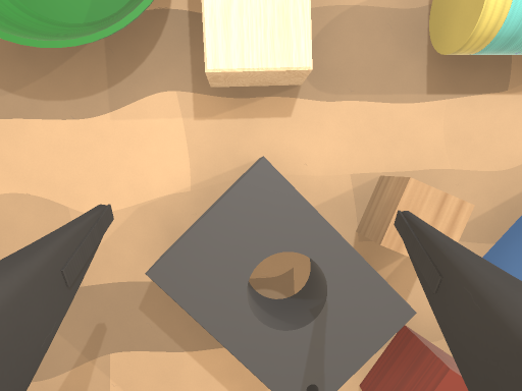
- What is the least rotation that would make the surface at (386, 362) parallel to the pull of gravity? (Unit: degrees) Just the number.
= 0
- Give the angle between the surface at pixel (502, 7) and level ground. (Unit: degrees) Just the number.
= 27
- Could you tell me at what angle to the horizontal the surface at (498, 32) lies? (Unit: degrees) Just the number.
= 54
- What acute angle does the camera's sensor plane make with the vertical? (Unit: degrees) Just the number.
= 84
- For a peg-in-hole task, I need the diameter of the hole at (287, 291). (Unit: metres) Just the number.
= 0.046
